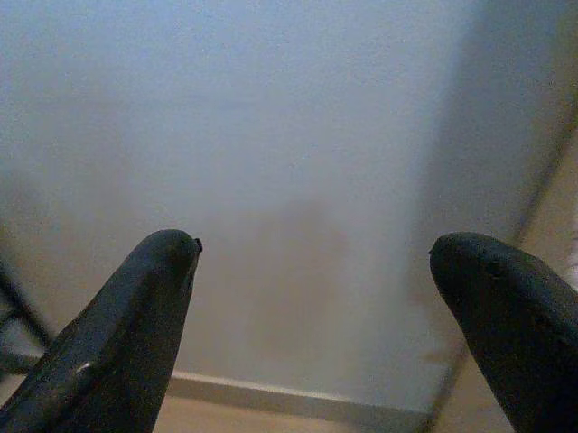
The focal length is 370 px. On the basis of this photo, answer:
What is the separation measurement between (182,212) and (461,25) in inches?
14.94

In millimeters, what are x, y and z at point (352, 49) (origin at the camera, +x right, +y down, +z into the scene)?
(60, -153, 343)

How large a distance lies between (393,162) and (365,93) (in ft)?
0.279

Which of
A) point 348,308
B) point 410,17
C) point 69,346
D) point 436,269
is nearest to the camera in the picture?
point 69,346

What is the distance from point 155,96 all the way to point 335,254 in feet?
0.967

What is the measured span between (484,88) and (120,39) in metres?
0.362

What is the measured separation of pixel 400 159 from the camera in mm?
402

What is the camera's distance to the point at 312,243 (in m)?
0.490

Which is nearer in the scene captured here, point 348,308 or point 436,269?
point 436,269

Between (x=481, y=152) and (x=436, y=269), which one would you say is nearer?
(x=436, y=269)

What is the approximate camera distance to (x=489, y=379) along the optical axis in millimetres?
81

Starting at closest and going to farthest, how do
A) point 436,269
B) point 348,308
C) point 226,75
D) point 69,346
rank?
point 69,346 < point 436,269 < point 226,75 < point 348,308

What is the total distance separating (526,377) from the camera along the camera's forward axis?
2.72 inches

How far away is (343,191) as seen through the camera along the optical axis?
43.7 cm

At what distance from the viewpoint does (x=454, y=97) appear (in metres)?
0.355

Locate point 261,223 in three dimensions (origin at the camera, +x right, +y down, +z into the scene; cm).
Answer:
(-3.6, 1.4, 48.4)

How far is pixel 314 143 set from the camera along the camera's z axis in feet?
1.333

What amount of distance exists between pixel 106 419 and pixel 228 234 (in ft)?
1.475

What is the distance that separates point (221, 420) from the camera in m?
0.802

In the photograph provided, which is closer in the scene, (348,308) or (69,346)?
(69,346)

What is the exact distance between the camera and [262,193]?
456 millimetres

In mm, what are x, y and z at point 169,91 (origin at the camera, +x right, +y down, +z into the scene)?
(-130, -131, 397)
